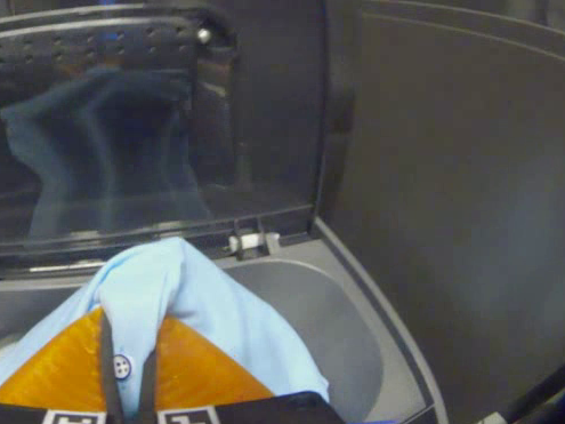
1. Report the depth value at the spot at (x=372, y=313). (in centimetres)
Roughly 25.3 centimetres.
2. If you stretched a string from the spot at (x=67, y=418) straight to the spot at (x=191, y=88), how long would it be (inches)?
Roughly 8.5 inches.
